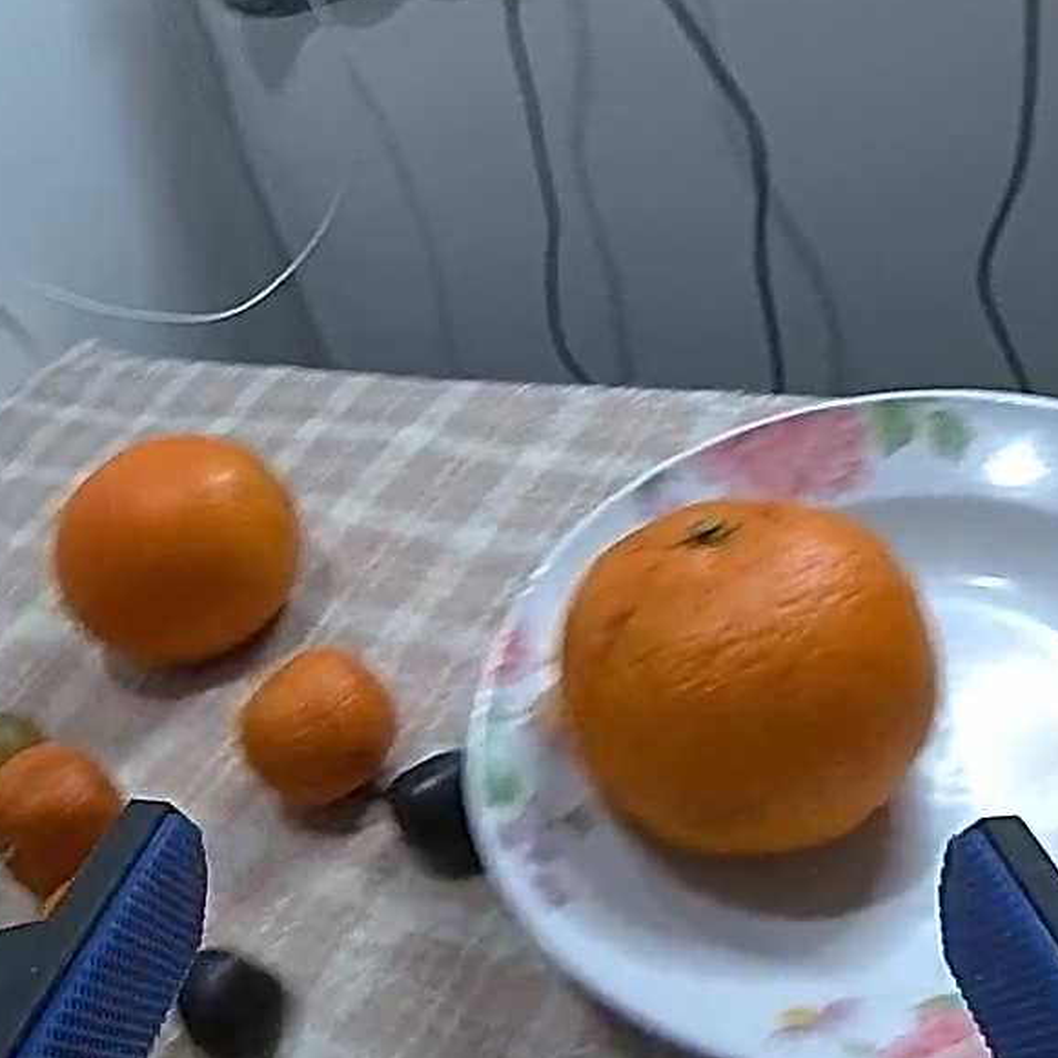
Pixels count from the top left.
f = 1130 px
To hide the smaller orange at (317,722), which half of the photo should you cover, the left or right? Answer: left
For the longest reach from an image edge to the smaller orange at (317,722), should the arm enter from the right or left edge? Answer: right
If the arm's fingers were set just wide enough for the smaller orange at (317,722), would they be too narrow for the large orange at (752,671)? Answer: yes
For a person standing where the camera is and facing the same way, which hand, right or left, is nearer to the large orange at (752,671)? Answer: right
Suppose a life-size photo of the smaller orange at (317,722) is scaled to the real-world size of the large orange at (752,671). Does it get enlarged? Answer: yes
